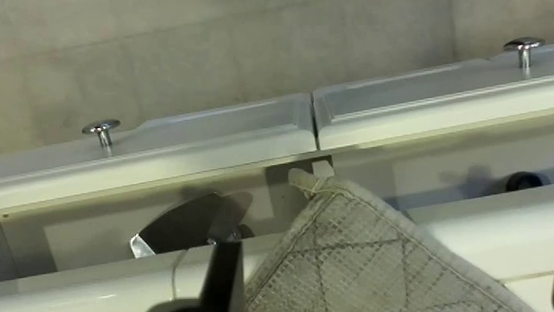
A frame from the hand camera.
<question>Measured from the camera, is point x=156, y=155 farther than point x=345, y=186?</question>
<answer>yes</answer>
<question>Measured from the camera, is point x=317, y=52 farther than point x=474, y=107?</question>
<answer>yes</answer>
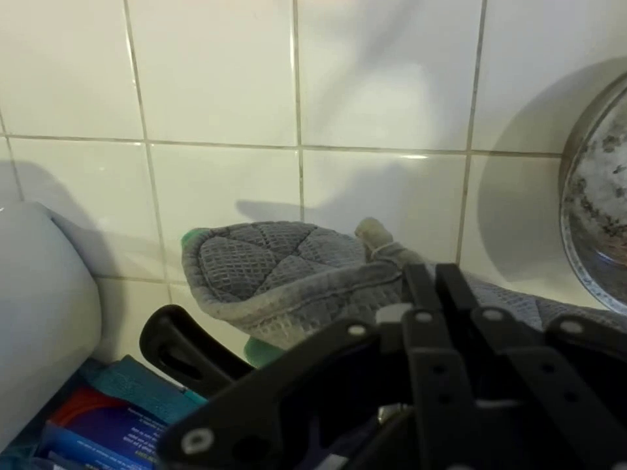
<question>Measured from the camera, is point x=406, y=86 farther than point x=577, y=156?</question>
<answer>yes</answer>
<question>Measured from the camera, is point x=181, y=149 farther than point x=478, y=39?</question>
<answer>yes</answer>
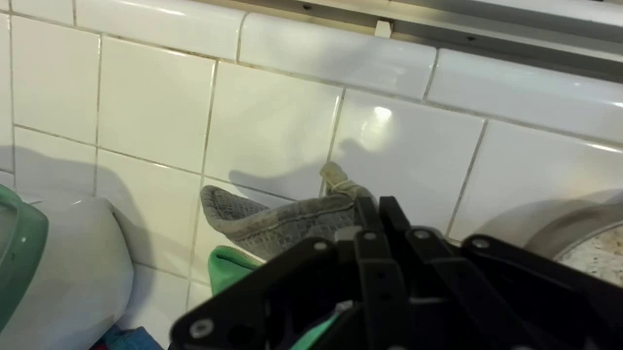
<question>Measured from the camera, is point x=407, y=316 farther than point x=61, y=300?</question>
<answer>no</answer>
<question>Measured from the camera, is point x=246, y=306 farther than point x=241, y=265?</question>
<answer>no</answer>
